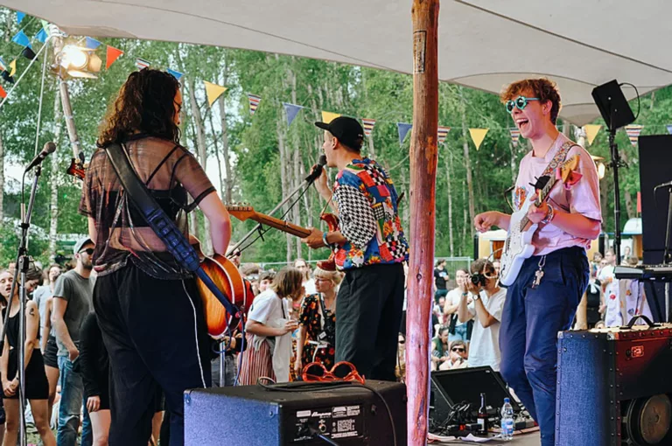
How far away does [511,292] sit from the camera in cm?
360

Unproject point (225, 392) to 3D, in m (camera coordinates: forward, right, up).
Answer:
(2.40, -0.33, -0.51)

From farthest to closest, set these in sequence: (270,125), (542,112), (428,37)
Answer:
(270,125) > (428,37) > (542,112)

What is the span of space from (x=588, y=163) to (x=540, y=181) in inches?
9.1

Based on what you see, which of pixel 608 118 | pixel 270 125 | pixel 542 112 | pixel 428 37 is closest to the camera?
pixel 542 112

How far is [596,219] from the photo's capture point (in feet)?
11.4

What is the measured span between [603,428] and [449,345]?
6.74 m

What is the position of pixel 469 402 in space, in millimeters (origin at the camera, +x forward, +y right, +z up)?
(6145, 1020, -1374)

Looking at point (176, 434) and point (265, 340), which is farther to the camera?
point (265, 340)

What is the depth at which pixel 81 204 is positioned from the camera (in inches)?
122

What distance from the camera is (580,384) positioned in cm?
306

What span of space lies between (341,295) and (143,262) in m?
1.49

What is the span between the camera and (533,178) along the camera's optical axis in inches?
145

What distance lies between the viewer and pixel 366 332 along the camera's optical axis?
4.03 m

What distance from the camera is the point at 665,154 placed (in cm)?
710

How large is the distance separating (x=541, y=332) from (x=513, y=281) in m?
0.29

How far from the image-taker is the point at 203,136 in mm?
27938

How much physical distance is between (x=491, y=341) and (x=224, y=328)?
4.70m

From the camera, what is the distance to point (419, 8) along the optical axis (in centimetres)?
501

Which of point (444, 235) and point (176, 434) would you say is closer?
point (176, 434)

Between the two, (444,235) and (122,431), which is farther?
(444,235)

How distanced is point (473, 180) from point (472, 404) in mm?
29532

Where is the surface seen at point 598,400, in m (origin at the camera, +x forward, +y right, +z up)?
(3.02, 0.98, -0.67)
